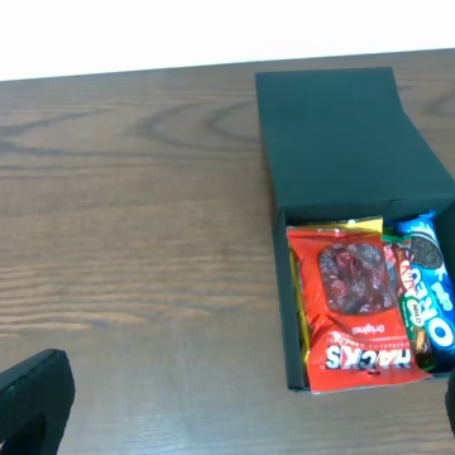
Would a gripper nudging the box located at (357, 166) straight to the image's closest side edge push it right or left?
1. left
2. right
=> 2
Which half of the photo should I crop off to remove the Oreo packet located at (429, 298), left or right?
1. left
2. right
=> 2
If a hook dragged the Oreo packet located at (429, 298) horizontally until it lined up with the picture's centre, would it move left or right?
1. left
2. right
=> 1
